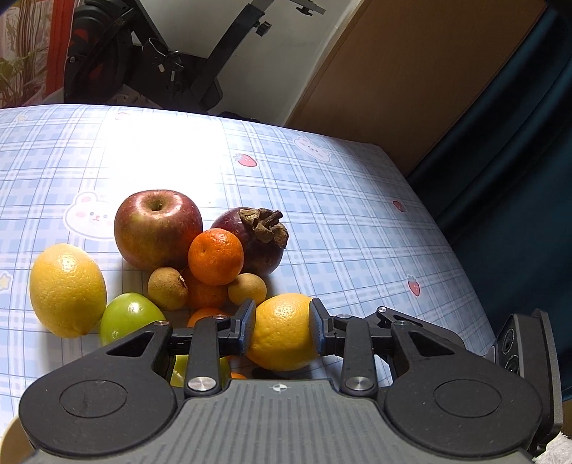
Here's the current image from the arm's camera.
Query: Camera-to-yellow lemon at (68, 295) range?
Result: about 11.4 centimetres
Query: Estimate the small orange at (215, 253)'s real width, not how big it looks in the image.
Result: about 3.6 centimetres
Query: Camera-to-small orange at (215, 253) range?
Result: about 16.0 centimetres
